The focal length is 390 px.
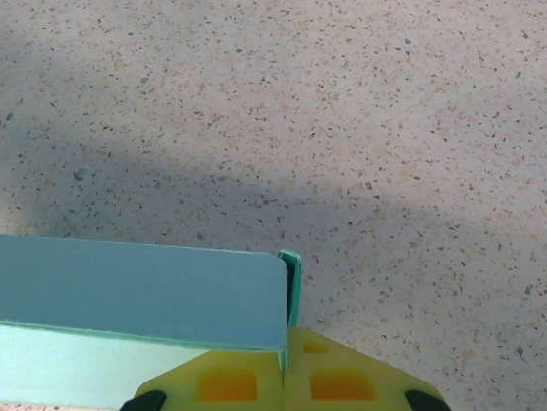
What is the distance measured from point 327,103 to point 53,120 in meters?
0.169

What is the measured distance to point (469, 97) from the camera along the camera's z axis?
234 mm

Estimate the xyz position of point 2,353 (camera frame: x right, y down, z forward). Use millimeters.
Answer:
(-64, 35, 91)

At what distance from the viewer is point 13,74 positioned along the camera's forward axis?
0.815 ft

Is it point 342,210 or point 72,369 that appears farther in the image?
point 342,210

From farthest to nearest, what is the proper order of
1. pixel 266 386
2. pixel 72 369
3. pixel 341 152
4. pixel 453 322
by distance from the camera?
pixel 341 152 > pixel 453 322 > pixel 72 369 > pixel 266 386

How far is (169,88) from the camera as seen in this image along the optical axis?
24.2 centimetres

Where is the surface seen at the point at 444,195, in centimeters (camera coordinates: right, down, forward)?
(9.6, -0.6, 21.4)

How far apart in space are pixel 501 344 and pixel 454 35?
0.191 metres

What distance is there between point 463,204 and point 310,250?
0.090 metres

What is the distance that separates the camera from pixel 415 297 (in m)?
0.197

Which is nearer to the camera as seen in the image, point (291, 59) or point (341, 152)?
point (341, 152)

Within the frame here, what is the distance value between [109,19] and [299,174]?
17.1 centimetres

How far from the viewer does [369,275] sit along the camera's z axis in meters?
0.201

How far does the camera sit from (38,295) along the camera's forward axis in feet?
0.267

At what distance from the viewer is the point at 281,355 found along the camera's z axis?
0.075m

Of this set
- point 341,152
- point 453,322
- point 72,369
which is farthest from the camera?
point 341,152

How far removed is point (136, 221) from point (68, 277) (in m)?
0.132

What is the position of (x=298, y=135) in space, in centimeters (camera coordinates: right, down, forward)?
(1.5, -4.2, 22.9)

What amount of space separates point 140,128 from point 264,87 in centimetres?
8.0

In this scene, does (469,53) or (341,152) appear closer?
(341,152)

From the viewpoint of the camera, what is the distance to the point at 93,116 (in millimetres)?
237

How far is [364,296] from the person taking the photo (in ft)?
0.650
